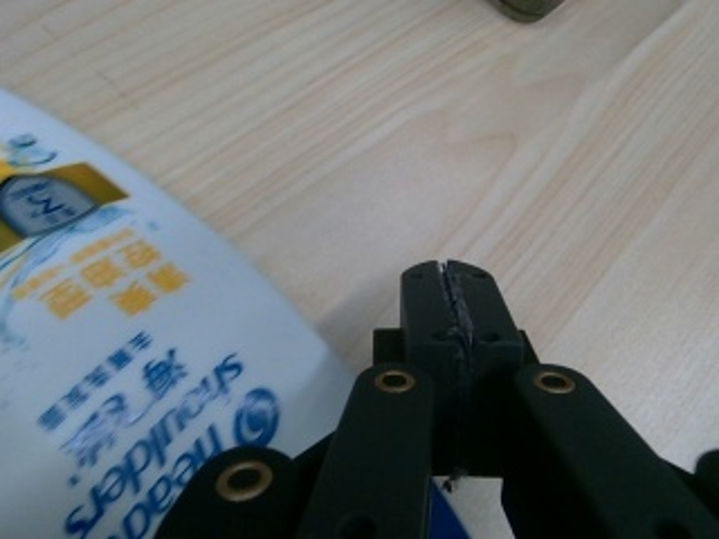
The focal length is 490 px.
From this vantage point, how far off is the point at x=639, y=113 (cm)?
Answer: Around 16.1 centimetres
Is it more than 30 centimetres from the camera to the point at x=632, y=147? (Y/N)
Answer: N
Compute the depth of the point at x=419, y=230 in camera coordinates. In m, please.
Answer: Around 0.136 metres
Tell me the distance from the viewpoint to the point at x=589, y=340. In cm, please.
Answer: Around 12.5 centimetres
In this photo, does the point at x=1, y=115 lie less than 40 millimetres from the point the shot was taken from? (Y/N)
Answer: N
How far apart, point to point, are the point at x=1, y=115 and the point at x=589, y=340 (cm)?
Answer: Around 14.5 centimetres
